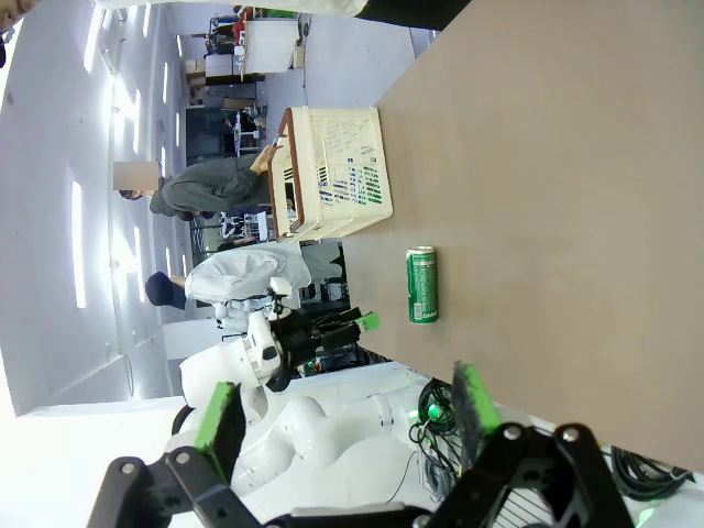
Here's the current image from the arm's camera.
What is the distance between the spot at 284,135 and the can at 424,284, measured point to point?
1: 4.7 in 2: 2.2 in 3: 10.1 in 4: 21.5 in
4: 21.5 in
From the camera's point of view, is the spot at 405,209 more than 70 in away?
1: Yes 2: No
2: No
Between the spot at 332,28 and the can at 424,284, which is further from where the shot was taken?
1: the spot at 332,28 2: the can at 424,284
1: the spot at 332,28
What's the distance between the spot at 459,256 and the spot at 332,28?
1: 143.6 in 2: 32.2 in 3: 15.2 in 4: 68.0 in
1: 143.6 in
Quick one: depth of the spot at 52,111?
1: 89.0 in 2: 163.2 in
1: 89.0 in
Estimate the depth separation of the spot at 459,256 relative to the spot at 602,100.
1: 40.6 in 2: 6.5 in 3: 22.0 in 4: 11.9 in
4: 11.9 in
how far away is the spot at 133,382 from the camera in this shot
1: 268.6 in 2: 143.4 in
2: 143.4 in
